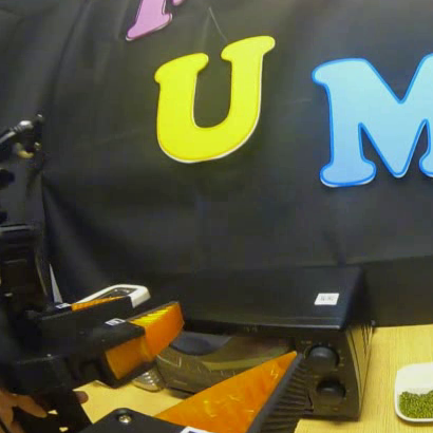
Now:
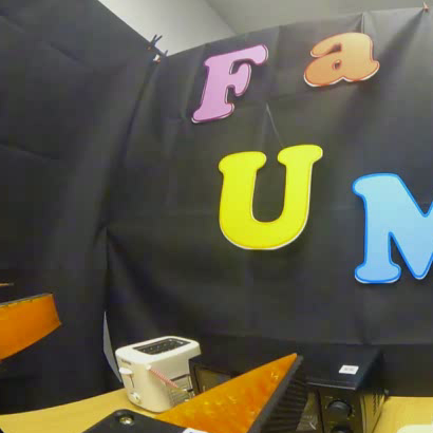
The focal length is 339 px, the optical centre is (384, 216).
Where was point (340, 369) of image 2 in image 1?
[316, 299]
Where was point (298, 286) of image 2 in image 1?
[254, 201]
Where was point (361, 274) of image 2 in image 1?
[328, 176]
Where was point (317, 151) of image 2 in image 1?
[268, 42]
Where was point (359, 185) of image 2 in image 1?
[320, 73]
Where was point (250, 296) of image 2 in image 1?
[200, 220]
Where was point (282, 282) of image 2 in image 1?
[236, 199]
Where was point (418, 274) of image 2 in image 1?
[397, 171]
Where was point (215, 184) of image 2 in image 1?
[152, 96]
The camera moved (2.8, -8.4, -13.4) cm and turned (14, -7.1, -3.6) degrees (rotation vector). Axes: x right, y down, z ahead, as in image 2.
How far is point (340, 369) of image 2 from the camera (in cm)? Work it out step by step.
In image 1: (316, 299)
Lens distortion: too large to triangulate
Depth by eye ≈ 53.4 cm
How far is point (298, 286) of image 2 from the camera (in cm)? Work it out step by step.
In image 1: (254, 201)
Lens distortion: too large to triangulate
Depth by eye ≈ 83.3 cm
